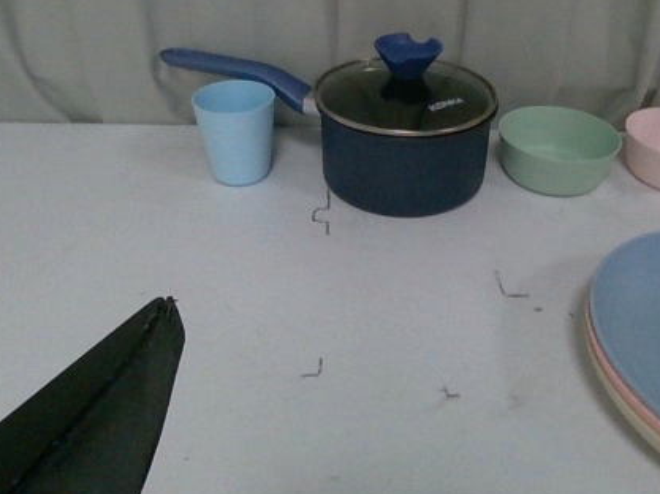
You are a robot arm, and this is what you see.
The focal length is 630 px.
**Question:** Could you estimate how far the blue plate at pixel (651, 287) is from the fingertips of the gripper (cm)?
**Answer:** Around 43 cm, I'd say.

